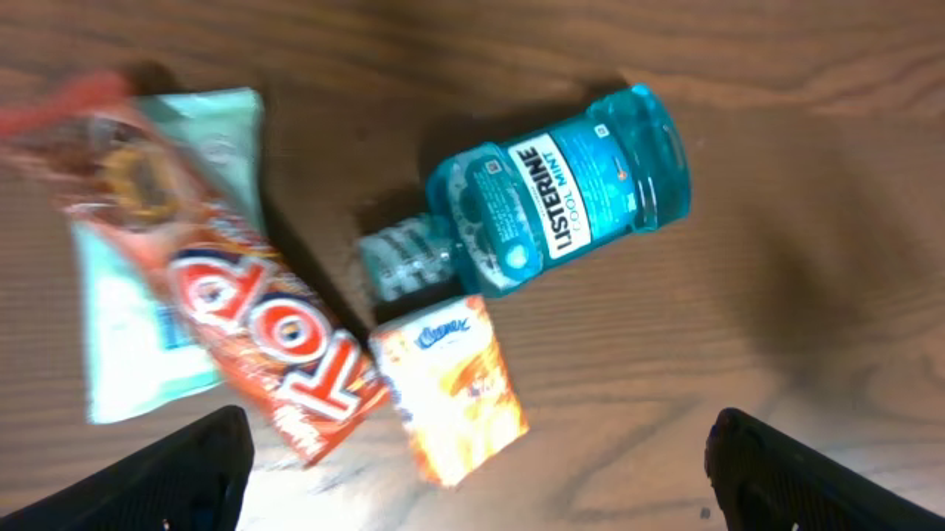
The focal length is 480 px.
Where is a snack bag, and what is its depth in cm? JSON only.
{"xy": [434, 347], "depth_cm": 21.2}
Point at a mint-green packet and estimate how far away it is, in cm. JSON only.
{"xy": [149, 368], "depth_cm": 18.3}
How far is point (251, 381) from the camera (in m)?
0.18
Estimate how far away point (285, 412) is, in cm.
18.9
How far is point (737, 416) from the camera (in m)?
0.09
